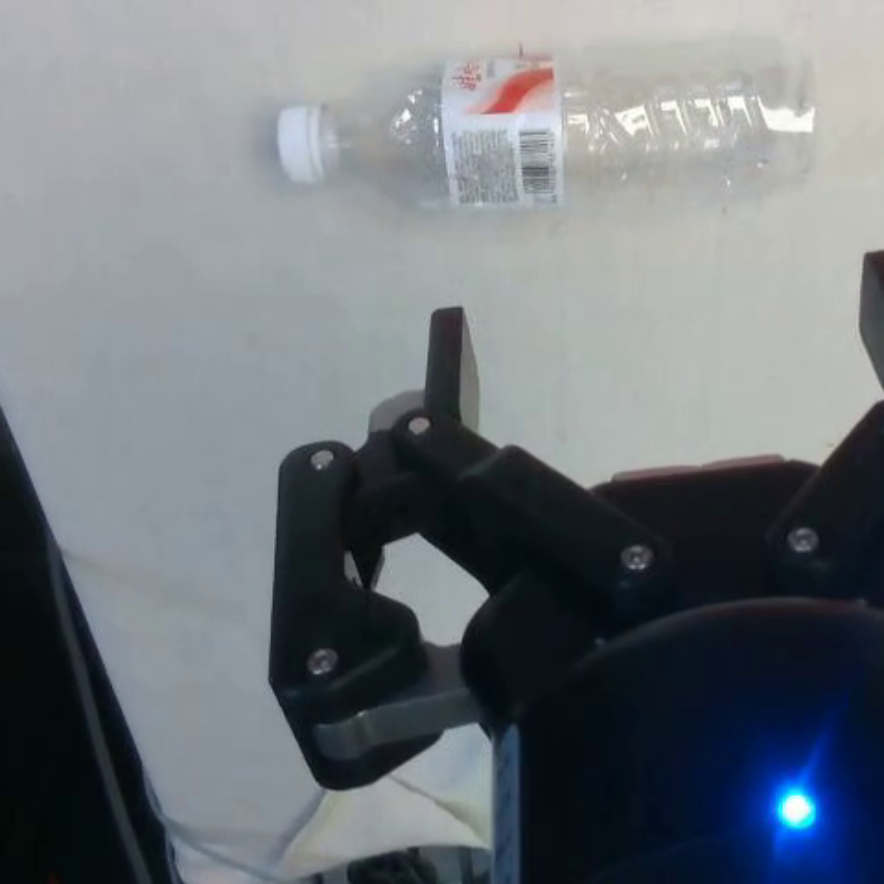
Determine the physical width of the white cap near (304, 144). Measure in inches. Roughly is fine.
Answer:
1 inch.
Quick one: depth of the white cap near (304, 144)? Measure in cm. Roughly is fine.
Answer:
48 centimetres.
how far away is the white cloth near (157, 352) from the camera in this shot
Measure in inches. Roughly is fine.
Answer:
23 inches.
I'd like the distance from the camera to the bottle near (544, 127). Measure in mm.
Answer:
453 millimetres.
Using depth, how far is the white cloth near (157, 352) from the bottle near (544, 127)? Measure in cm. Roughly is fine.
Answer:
26 centimetres.
